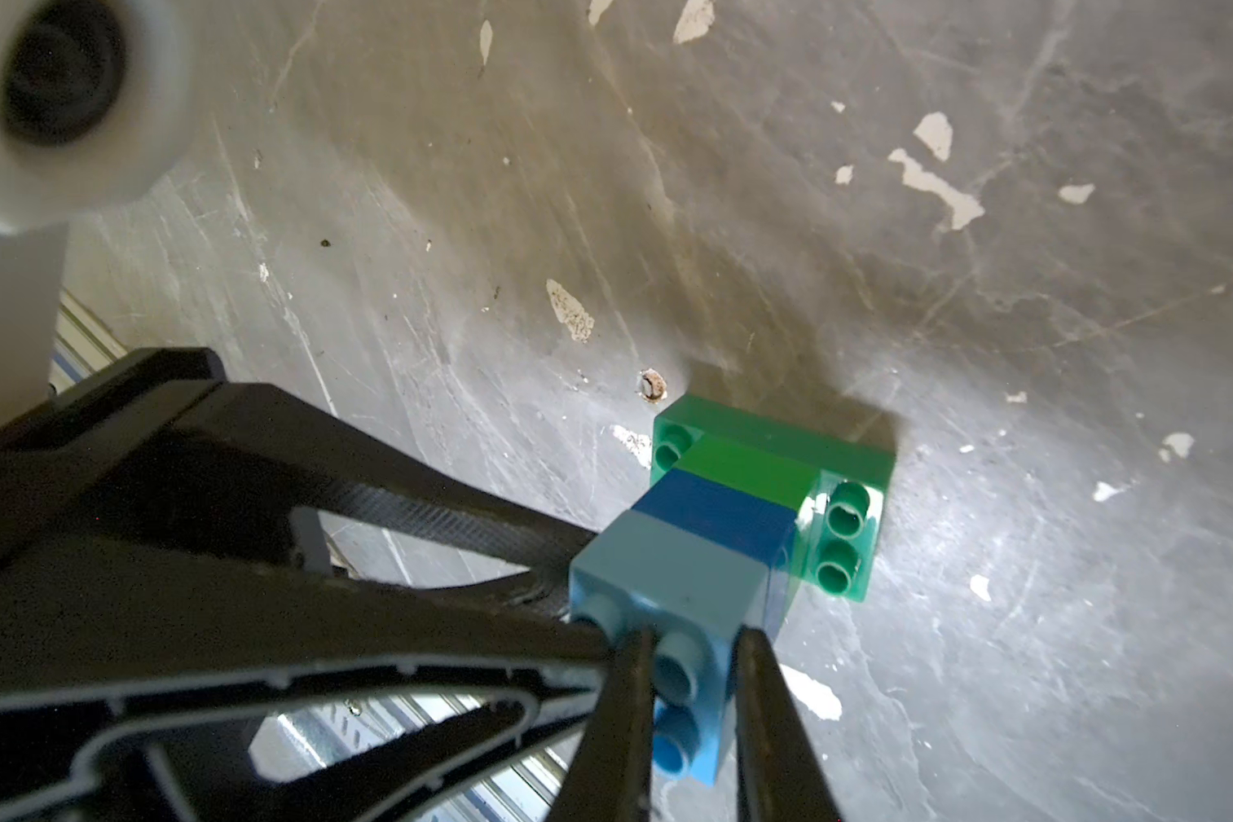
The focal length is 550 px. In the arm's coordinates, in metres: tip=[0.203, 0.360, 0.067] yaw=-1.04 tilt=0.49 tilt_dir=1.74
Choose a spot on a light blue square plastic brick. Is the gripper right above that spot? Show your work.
Light blue square plastic brick: at (647, 576)
Spot straight below the gripper: (687, 661)
Offset right in the image ≈ -0.008 m
Offset up in the image ≈ 0.014 m
Image right, in the arm's axes = (cos(yaw), sin(yaw)) = (cos(-1.04), sin(-1.04)) = (0.506, -0.862)
Image up, in the arm's axes = (-sin(yaw), cos(yaw)) = (0.862, 0.506)
Move = offset right * image right + offset up * image up = -0.008 * (0.506, -0.862) + 0.014 * (0.862, 0.506) = (0.008, 0.014) m
Target = tip + move = (0.203, 0.360) + (0.008, 0.014) = (0.211, 0.374) m
Distance to move = sqrt(0.008^2 + 0.014^2) = 0.016 m
Lined up (within 0.02 m)? 0.016 < 0.02, so yes
